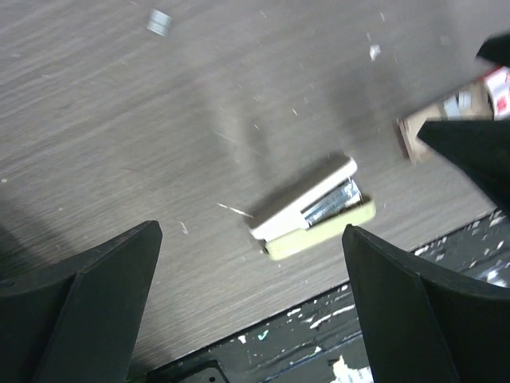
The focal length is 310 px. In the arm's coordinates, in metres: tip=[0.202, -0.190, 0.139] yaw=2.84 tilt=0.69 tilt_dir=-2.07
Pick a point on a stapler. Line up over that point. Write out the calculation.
Stapler: at (333, 203)
Where the gripper would land: (228, 183)
Error right in the picture ≈ 0.086 m
Error up in the picture ≈ -0.014 m
Picture right, in the arm's axes = (cos(yaw), sin(yaw)) = (cos(2.84), sin(2.84)) = (-0.955, 0.297)
Picture up, in the arm's axes = (-sin(yaw), cos(yaw)) = (-0.297, -0.955)
Move = error right · picture right + error up · picture up = 0.086 · (-0.955, 0.297) + (-0.014) · (-0.297, -0.955) = (-0.078, 0.039) m
New position = tip + move = (0.202, -0.190) + (-0.078, 0.039) = (0.124, -0.151) m
Length of the move = √((-0.078)² + 0.039²) = 0.087 m
Lined up to begin with (within 0.02 m)? 0.087 ≥ 0.02, so no
